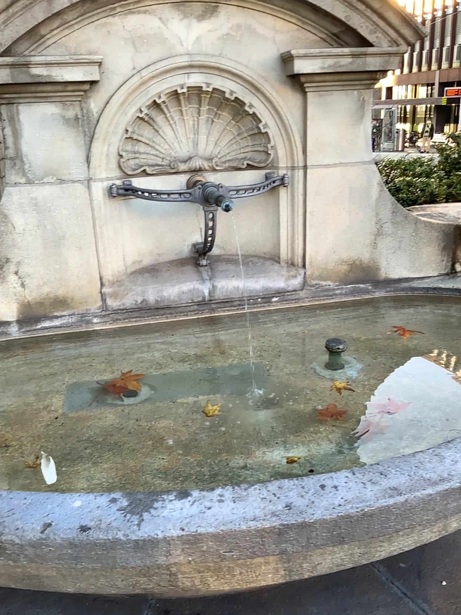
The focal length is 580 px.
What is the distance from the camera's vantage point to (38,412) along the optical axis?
8.22 ft

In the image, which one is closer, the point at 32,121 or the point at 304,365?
the point at 32,121

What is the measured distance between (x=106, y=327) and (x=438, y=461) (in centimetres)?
158

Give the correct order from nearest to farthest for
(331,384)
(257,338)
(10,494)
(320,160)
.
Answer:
(10,494) → (331,384) → (320,160) → (257,338)

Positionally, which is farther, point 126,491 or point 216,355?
point 216,355

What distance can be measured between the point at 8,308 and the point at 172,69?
1170 mm

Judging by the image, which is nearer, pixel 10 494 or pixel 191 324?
pixel 10 494

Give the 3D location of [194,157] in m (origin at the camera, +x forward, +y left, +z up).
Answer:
(2.52, 0.16, 0.65)

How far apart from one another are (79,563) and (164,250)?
1.55m

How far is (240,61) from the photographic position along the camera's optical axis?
7.67 feet

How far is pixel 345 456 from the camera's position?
4.86ft

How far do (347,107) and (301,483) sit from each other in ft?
5.58

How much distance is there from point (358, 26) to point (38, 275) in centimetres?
163

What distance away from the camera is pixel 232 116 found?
8.14ft

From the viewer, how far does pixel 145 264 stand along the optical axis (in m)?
2.57

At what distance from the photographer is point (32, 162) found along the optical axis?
226cm

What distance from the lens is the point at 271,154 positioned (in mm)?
2508

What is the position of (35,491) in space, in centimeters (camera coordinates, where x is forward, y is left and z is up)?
(134, 45, -43)

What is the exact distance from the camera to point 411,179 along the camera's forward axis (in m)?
3.90

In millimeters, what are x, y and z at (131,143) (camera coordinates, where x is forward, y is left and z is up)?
(2412, 409, 677)

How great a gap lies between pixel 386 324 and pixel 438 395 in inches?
41.9

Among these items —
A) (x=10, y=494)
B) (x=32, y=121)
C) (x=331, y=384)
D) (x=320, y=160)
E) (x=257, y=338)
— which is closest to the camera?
(x=10, y=494)

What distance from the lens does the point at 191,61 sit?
2304 mm
